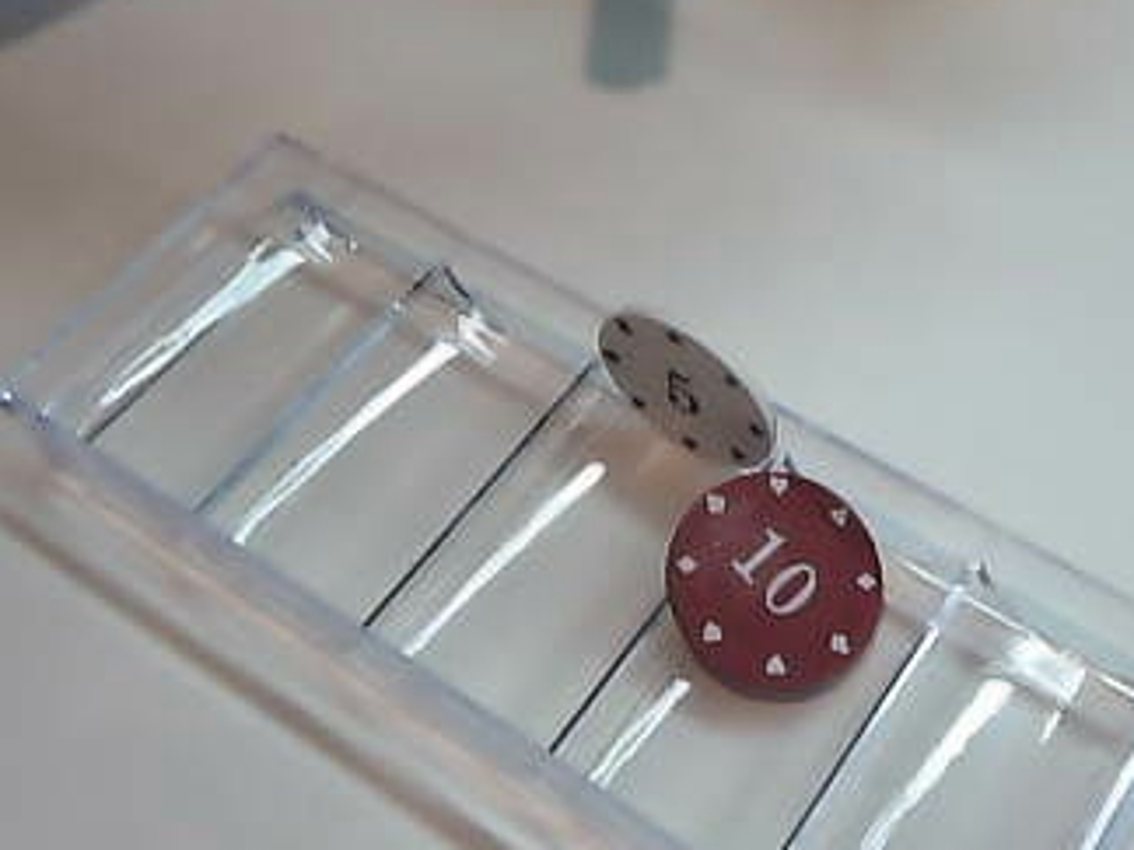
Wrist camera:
Query: Let me know the depth of the red chip @ (x=775, y=585).
[A] 534mm [B] 274mm [C] 140mm [D] 72mm
Result: B
Query: From this photo, how wide is the red chip @ (x=775, y=585)?
[A] 64mm [B] 170mm [C] 39mm [D] 104mm
Result: C
Query: From the camera, how far is the tray @ (x=302, y=610)?
[A] 288mm [B] 200mm
Result: A
